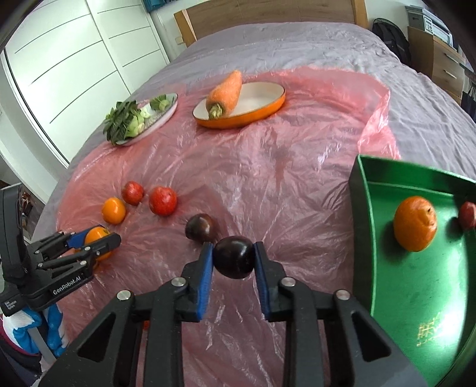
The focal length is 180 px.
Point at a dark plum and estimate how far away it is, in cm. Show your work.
Location: (234, 260)
Edge pixels: (234, 235), (234, 279)
Apparent size = 279 - 235 = 44 px
True size ~ 2.8 cm
Depth = focal length * true size / apparent size = 180 * 2.8 / 44 = 11.5 cm
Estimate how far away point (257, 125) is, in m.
0.238
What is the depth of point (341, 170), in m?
0.157
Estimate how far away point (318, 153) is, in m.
0.176
